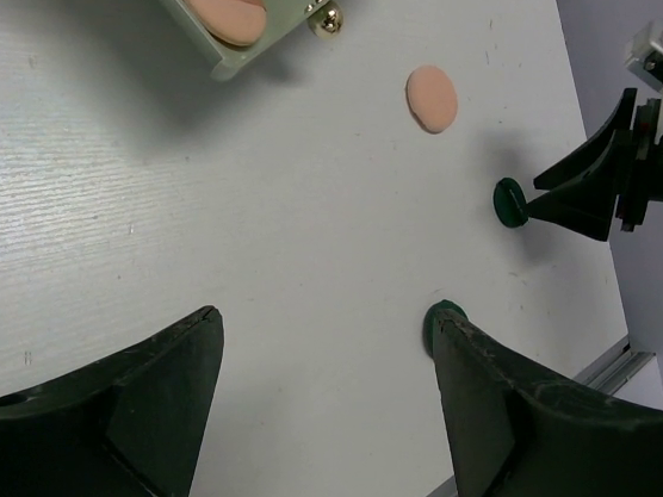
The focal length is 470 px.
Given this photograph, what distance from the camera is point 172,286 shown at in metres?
0.275

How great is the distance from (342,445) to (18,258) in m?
0.234

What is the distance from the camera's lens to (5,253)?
231 mm

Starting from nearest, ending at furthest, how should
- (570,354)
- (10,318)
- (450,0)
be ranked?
1. (10,318)
2. (450,0)
3. (570,354)

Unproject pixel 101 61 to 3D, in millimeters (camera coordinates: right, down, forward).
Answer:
(-129, -105, 269)

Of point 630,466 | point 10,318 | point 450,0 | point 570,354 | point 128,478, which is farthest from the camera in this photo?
point 570,354

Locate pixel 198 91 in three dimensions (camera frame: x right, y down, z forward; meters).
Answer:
(-0.084, -0.099, 0.301)

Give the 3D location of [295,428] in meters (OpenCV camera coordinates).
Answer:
(-0.024, 0.121, 0.310)

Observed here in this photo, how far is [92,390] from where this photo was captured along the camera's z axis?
80 mm

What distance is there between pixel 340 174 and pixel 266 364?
0.496ft

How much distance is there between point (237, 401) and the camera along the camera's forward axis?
289mm

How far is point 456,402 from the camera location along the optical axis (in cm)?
11.6

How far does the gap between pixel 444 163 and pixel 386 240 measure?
107 millimetres

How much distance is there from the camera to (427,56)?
1.435ft

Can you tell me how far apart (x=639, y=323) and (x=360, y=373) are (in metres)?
0.526

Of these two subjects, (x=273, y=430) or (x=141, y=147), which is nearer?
(x=141, y=147)

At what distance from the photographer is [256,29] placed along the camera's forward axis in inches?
11.41

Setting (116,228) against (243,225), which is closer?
(116,228)

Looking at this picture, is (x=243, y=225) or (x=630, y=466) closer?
(x=630, y=466)

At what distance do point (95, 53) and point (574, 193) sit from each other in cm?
38.2

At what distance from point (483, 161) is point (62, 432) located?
46.1 cm

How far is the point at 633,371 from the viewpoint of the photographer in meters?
0.609

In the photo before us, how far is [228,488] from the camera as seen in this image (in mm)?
279
